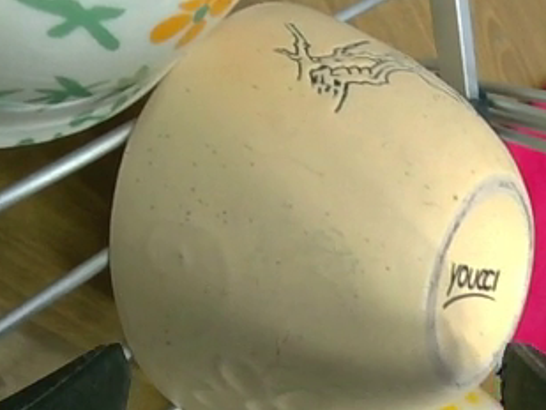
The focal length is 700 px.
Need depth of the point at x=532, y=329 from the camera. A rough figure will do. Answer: 404 millimeters
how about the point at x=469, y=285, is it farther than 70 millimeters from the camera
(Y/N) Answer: Y
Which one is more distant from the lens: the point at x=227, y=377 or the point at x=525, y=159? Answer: The point at x=525, y=159
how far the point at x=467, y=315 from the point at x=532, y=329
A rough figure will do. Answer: 286 millimeters
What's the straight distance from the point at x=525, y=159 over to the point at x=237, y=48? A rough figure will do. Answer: 245 millimeters
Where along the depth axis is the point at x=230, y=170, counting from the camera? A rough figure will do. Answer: 145 millimeters
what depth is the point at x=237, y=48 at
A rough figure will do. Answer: 158 millimeters
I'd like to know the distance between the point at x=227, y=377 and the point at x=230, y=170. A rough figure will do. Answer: 45 millimeters
